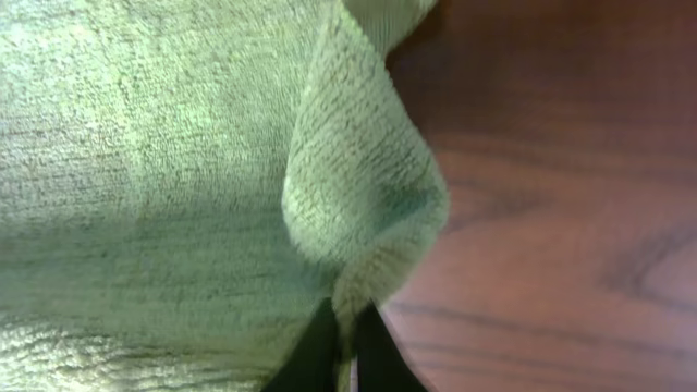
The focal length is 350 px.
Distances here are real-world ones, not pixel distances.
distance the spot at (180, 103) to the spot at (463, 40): 11 centimetres
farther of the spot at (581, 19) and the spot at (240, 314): The spot at (240, 314)
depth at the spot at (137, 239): 16 centimetres
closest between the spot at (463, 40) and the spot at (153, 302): The spot at (463, 40)
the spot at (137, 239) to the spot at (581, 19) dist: 20 centimetres
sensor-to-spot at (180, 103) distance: 14 centimetres
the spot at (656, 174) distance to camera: 14 centimetres
